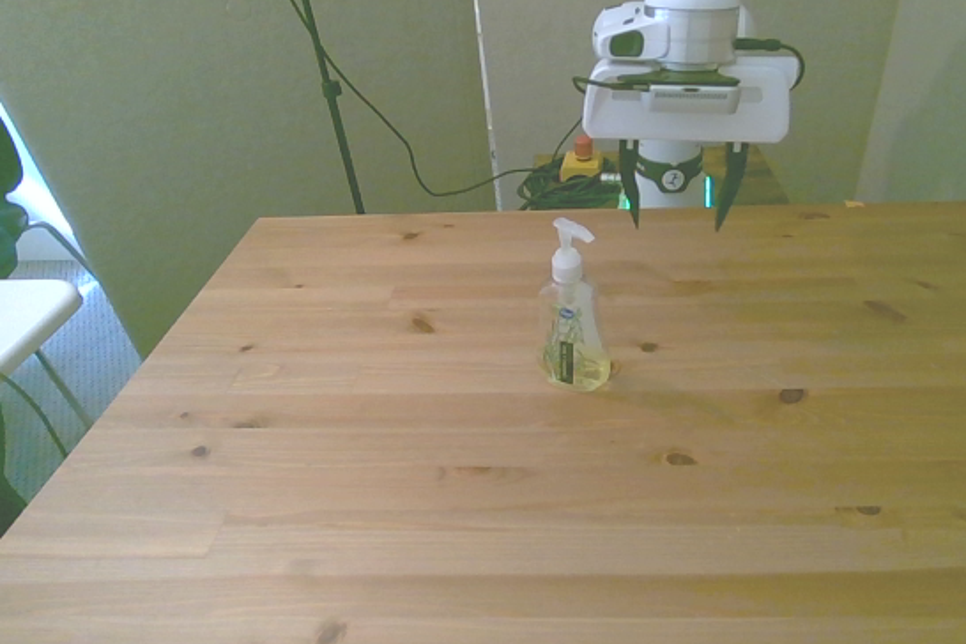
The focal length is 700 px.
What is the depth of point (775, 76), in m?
0.640
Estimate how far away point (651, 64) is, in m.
0.640
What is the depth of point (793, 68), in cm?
64.9
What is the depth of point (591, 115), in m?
0.674
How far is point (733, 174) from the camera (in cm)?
69.3
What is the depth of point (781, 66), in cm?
63.7
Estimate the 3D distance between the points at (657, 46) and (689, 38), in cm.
2.9
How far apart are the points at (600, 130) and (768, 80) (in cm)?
16.2
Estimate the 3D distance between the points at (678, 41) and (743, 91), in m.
0.085
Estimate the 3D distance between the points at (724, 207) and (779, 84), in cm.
13.3
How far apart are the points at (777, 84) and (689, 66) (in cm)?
8.5
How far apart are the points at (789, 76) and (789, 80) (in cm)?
0.3
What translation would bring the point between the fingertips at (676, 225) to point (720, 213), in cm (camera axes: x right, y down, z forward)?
4.2, -1.1, -2.3
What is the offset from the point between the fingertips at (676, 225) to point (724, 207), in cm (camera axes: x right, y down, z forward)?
4.4, -1.7, -2.6
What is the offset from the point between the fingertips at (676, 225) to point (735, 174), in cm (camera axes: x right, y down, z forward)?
5.1, -4.9, -4.3
